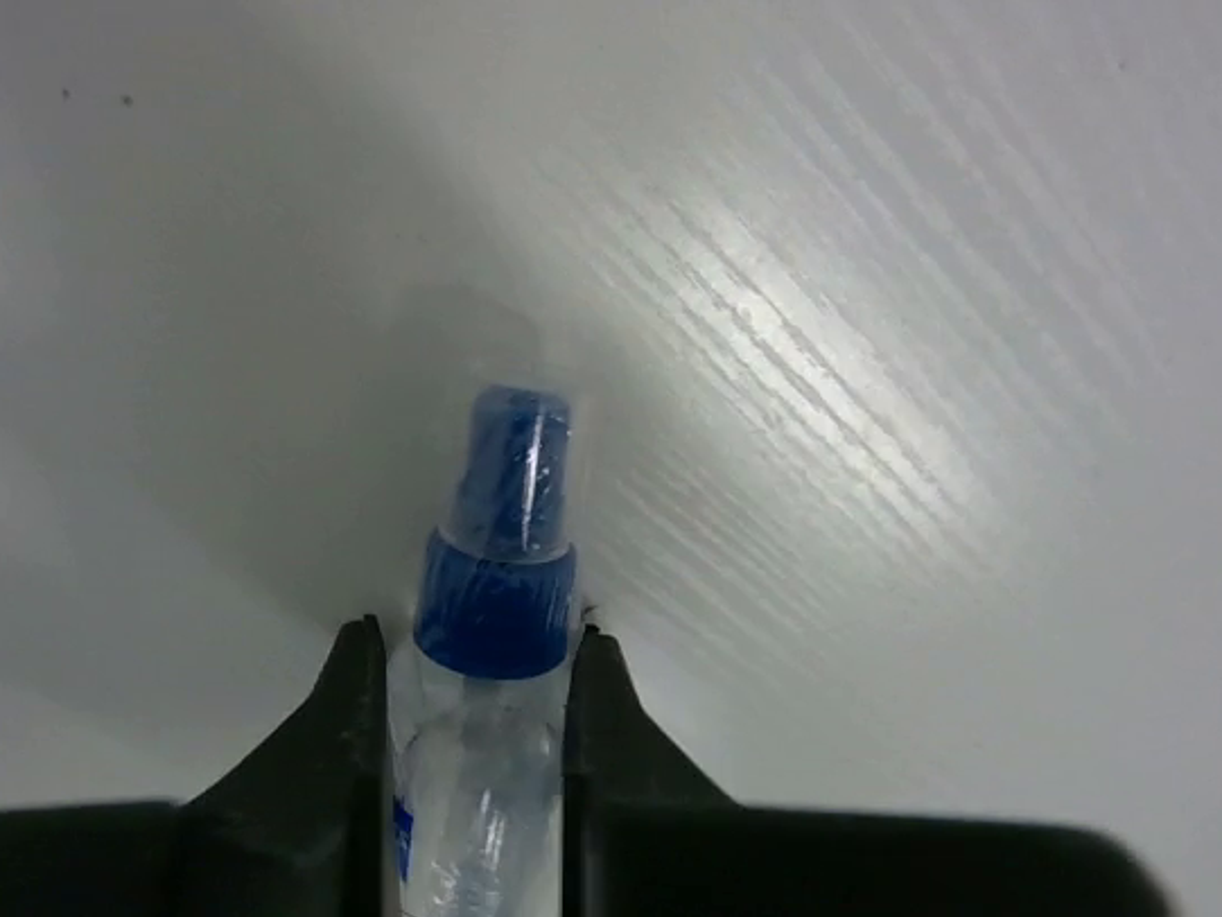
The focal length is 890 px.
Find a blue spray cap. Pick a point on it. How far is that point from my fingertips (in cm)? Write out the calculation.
Where the fingertips would meet: pixel (499, 653), depth ≈ 14.9 cm
Blue spray cap: pixel (493, 619), depth ≈ 12.4 cm
Forward = object depth - fingertip depth = 12.4 - 14.9 = -2.5 cm
Right of the fingertips ≈ 0.0 cm
Down from the fingertips ≈ -0.8 cm
Total distance = √(forward² + right² + down²) = √((-2.5)² + 0.0² + (-0.8)²) = 2.6 cm
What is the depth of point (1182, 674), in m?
0.164
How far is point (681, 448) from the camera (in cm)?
13.9
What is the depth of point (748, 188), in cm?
12.3
